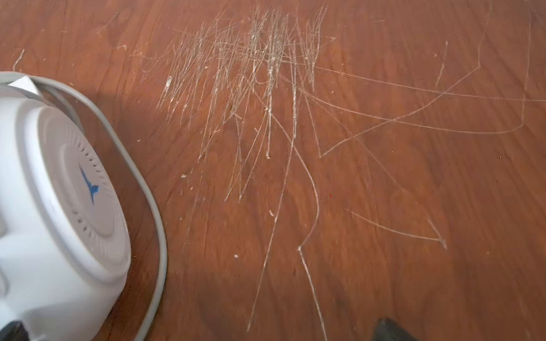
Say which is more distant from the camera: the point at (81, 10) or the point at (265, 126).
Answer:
the point at (81, 10)
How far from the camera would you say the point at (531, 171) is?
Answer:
about 8.4 inches
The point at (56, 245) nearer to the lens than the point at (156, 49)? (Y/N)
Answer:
Y
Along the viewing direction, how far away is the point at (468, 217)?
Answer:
about 7.7 inches
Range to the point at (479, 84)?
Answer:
about 9.8 inches
